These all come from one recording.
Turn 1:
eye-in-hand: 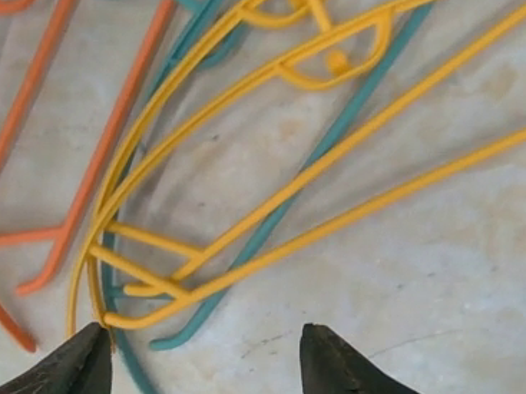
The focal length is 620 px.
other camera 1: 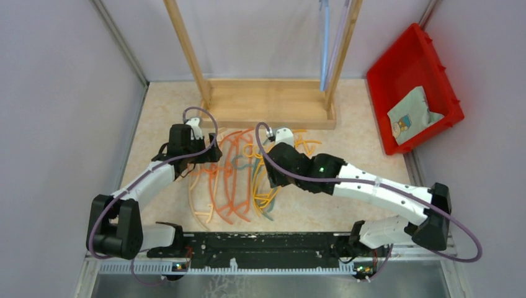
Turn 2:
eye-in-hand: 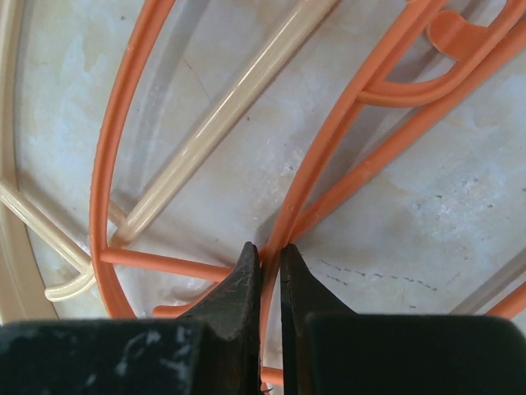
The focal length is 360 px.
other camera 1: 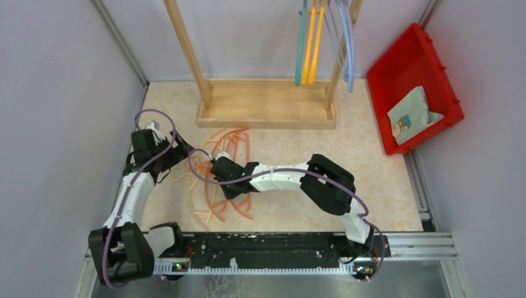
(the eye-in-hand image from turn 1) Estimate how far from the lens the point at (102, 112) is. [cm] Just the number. 35.2
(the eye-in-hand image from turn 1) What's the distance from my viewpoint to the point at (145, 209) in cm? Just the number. 35.0
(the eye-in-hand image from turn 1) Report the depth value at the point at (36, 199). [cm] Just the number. 35.3
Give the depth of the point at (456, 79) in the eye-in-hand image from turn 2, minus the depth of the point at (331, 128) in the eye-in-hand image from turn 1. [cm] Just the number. -23.1
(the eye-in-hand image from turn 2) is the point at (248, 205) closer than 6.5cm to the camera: no
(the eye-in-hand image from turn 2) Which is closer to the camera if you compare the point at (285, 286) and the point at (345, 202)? point at (285, 286)
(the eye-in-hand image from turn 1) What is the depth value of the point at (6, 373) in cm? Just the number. 35.2
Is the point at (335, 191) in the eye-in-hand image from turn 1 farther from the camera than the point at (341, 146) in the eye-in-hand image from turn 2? yes
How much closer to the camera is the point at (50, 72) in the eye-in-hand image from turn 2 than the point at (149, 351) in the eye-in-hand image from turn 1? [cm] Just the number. 18.9
